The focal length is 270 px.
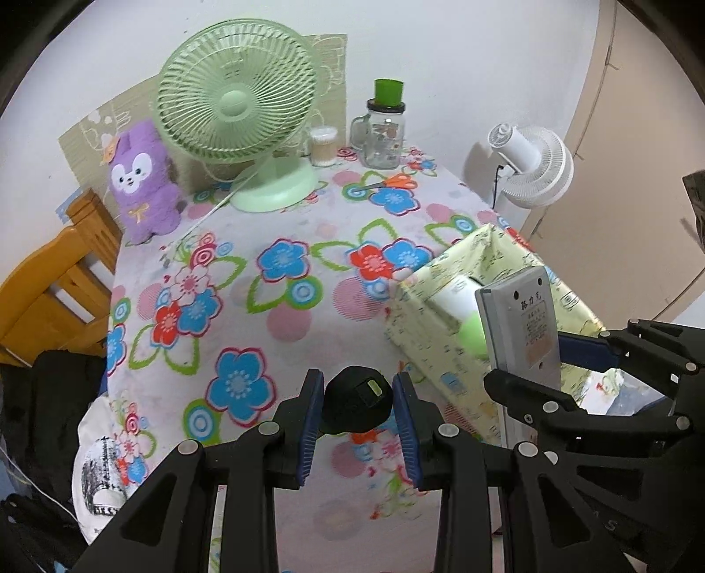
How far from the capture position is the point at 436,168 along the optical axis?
1.688 feet

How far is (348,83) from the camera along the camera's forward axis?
428mm

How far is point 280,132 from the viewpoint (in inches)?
11.76

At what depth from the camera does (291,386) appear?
27.8 cm

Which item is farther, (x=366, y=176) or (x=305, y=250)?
(x=366, y=176)

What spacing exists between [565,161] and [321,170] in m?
0.672

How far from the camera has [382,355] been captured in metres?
0.298

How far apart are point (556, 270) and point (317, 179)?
1346 millimetres

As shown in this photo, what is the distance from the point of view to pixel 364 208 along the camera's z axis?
0.429m

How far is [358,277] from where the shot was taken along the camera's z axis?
0.353m

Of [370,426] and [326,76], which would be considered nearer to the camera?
[370,426]

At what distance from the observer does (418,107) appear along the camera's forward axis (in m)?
0.538

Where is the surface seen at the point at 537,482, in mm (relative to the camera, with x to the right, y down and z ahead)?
(49, 47, 49)

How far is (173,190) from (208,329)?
28.6 cm

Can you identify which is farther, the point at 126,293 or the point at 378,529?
the point at 126,293

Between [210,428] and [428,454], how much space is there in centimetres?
26.7

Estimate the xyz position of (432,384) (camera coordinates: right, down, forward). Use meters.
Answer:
(0.085, 0.083, 0.281)
